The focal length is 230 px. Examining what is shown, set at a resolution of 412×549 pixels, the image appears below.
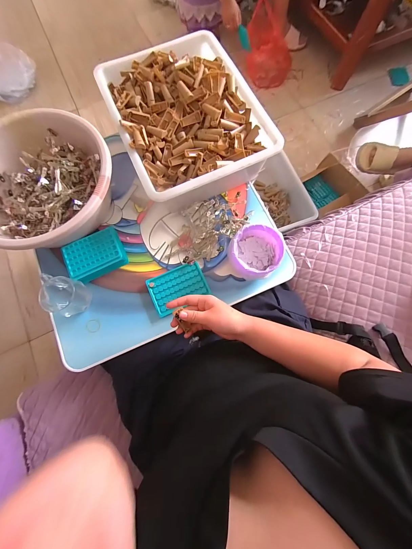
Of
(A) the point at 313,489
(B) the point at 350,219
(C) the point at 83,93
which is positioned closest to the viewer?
(A) the point at 313,489

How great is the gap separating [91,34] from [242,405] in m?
2.294

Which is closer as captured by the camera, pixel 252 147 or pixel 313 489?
pixel 313 489

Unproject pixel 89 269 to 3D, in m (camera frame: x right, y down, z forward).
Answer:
(-0.268, -0.012, 0.521)

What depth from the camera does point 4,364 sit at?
1.085m

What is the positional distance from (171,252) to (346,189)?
2.809ft

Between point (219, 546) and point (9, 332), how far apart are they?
4.272 feet

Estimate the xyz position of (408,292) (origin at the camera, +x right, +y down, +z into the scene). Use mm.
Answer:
(521, 47, 584)

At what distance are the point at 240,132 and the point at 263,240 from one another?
0.255 metres

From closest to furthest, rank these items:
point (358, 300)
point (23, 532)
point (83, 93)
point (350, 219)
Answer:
point (23, 532) → point (358, 300) → point (350, 219) → point (83, 93)

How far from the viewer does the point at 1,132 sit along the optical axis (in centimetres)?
50.9

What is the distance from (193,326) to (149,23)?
2125mm

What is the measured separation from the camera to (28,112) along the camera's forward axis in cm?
52.5

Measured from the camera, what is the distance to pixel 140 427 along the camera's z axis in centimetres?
44.1

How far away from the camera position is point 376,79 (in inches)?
51.74

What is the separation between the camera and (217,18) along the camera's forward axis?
128.7cm

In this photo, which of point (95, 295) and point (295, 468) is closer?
point (295, 468)

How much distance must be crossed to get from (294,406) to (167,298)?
1.171 feet

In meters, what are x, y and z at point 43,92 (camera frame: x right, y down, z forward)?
(-0.977, -1.094, 1.365)

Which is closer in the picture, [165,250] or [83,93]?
[165,250]

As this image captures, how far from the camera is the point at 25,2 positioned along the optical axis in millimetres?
1589

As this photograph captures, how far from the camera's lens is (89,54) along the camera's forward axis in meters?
1.471

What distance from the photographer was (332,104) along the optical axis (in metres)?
1.312
